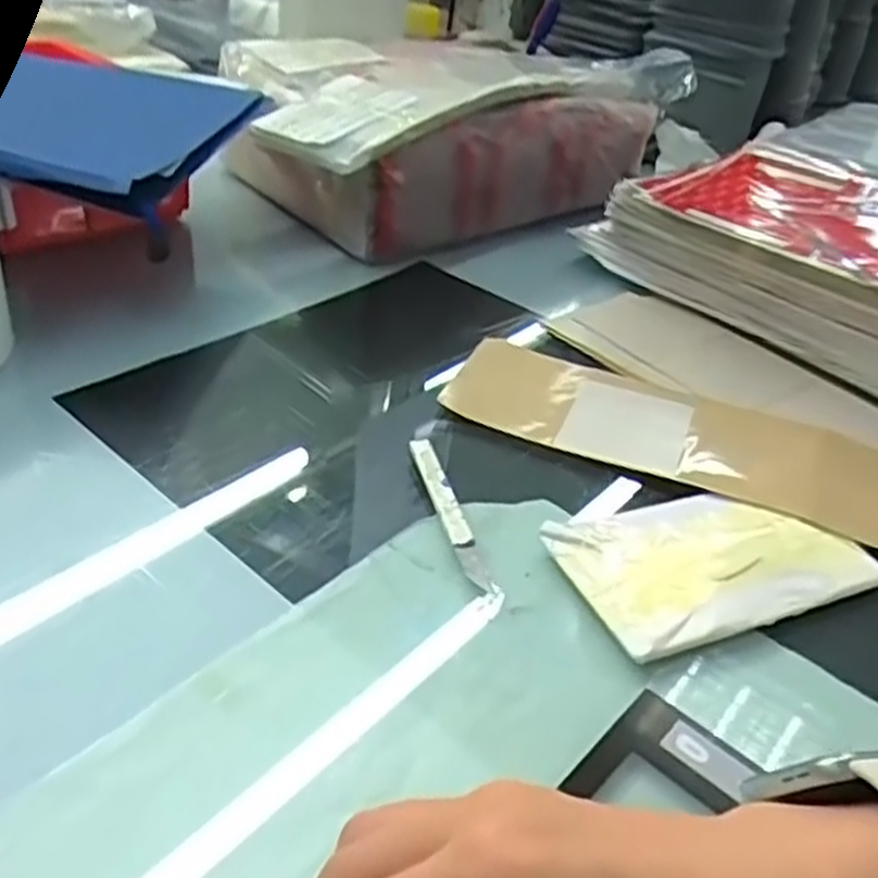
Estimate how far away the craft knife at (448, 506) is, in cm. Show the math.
Edge pixels: (416, 439), (487, 594)
Real span parallel to the image plane ≈ 8.0 cm
Span in pixels = sqrt((487 - 416)^2 + (594 - 439)^2) = 170 px
Focal length ≈ 850 px
Distance = focal length * real span / span in pixels = 850 * 8.0 / 170 = 40.0 cm
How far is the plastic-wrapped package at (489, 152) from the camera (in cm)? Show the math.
Edge pixels: (221, 72), (694, 72)
Real span parallel to the image plane ≈ 39.3 cm
Span in pixels = 694 - 221 = 473 px
Distance = focal length * real span / span in pixels = 850 * 39.3 / 473 = 70.6 cm
